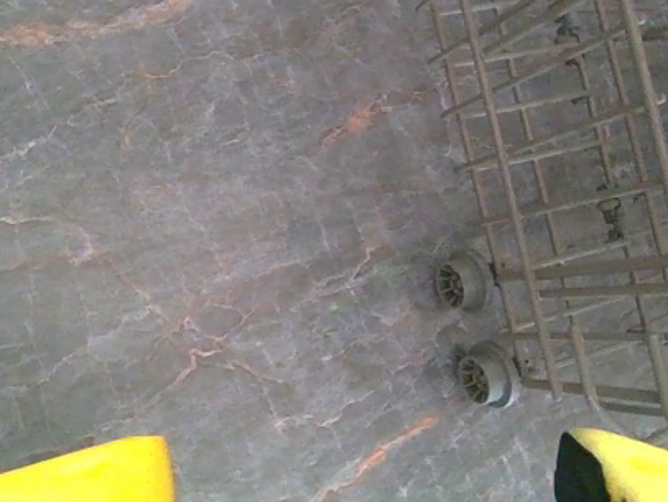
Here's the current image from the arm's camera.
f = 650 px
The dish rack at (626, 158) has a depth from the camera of 0.445 metres.
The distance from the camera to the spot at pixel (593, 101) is 0.399 metres.
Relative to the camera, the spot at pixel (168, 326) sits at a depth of 0.300 metres.
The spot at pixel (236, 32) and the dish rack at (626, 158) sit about 0.284 metres from each other.
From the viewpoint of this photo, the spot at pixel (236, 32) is 0.331 metres away.
